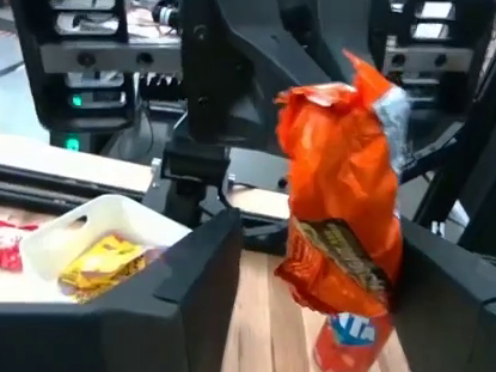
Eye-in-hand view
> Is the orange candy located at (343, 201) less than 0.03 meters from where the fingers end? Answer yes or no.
no
